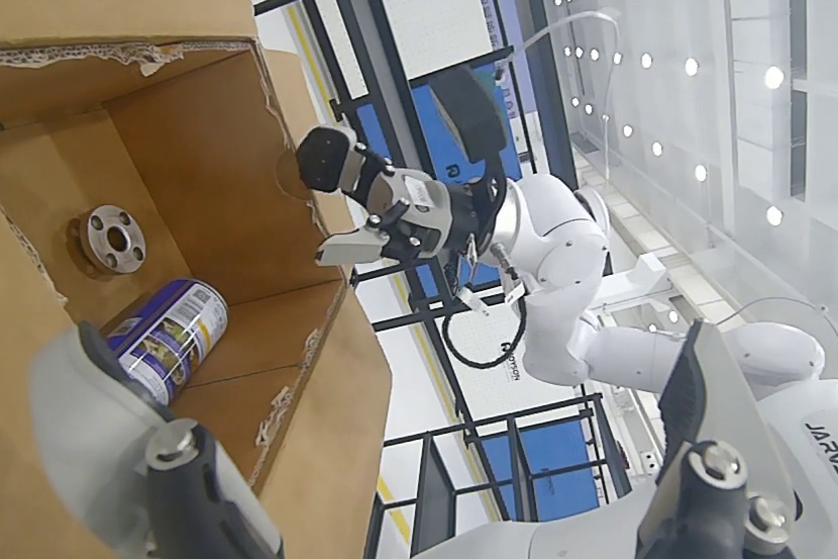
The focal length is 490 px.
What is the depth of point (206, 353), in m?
0.392
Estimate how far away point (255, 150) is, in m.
0.434
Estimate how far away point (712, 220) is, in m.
5.939
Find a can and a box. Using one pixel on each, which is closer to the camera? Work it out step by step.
Can: pixel (164, 339), depth ≈ 35.0 cm
Box: pixel (83, 61), depth ≈ 22.1 cm
Comparison: 22.1 < 35.0
Answer: box
